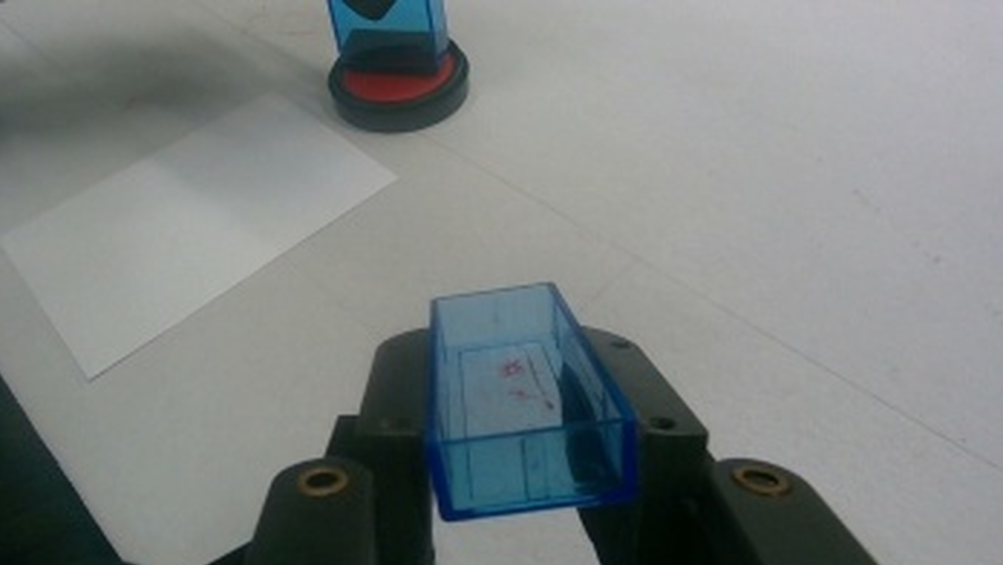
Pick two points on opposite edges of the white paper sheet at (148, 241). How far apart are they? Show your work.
Actual size ≈ 14.7 cm
Edges: (43, 310), (324, 127)
Apparent size = √((324 − 43)² + (310 − 127)²) = 335 px
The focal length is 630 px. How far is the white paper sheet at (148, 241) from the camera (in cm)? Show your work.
Depth = focal length × actual size / apparent size = 630 × 14.7 / 335 = 27.6 cm
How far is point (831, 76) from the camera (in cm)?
29.6
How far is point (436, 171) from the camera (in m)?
0.278
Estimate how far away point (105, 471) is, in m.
0.206
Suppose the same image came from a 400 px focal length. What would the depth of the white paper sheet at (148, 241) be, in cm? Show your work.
Depth = focal length × actual size / apparent size = 400 × 14.7 / 335 = 17.6 cm
